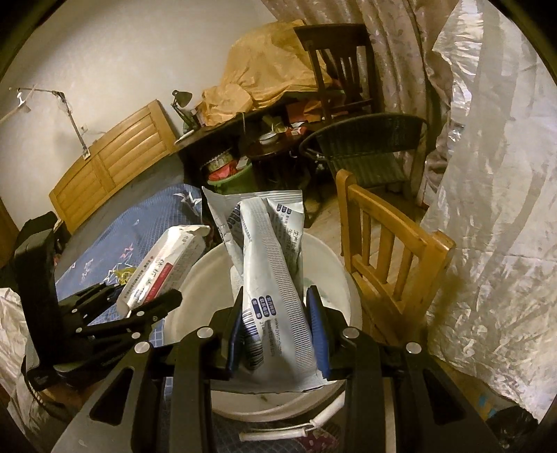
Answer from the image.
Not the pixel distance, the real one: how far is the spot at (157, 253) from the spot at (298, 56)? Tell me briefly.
Measured in 3D, the distance from the spot at (157, 253) to the spot at (298, 56) is 131.7 cm.
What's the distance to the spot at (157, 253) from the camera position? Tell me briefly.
Along the camera's viewing axis, the spot at (157, 253) is 19.7 cm out.
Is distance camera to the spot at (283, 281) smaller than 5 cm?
No.
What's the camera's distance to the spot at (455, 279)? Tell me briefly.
Measured from the camera, the spot at (455, 279) is 27.3 cm away.
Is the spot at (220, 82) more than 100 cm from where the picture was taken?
Yes.
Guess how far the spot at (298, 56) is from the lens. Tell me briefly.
The spot at (298, 56) sits 91.9 cm from the camera.
